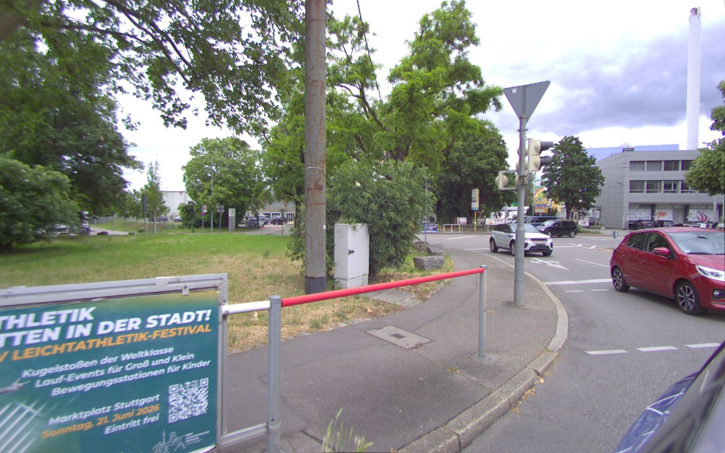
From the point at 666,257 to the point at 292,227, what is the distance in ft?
24.4

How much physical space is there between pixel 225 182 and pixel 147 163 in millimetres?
19941

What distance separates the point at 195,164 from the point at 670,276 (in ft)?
178

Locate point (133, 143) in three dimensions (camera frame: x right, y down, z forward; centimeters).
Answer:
(-1914, -648, 3194)

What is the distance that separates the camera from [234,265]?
35.9 feet

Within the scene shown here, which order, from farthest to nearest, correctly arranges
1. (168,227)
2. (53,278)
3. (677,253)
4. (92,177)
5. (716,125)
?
1. (168,227)
2. (716,125)
3. (92,177)
4. (53,278)
5. (677,253)

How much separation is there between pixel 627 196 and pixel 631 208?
4030mm

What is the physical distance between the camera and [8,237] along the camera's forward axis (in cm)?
1490

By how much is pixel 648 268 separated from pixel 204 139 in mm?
56148

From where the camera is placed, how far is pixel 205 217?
177ft

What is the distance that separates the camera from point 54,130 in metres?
26.5

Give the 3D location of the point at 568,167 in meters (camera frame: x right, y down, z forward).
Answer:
(25.25, -6.24, 44.82)

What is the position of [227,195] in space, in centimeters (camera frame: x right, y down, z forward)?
(-1764, -351, 5092)

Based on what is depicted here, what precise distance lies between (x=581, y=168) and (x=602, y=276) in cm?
3877

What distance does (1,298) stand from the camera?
6.14 metres

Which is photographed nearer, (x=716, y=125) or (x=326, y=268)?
(x=326, y=268)

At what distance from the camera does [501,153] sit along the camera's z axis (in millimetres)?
46794

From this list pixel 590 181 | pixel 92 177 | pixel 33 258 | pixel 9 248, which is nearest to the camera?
pixel 33 258

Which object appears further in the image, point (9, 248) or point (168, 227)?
point (168, 227)

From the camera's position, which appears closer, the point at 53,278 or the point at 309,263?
the point at 309,263

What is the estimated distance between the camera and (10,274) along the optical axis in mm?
9421

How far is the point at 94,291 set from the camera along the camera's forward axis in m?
6.85

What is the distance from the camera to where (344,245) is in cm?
707
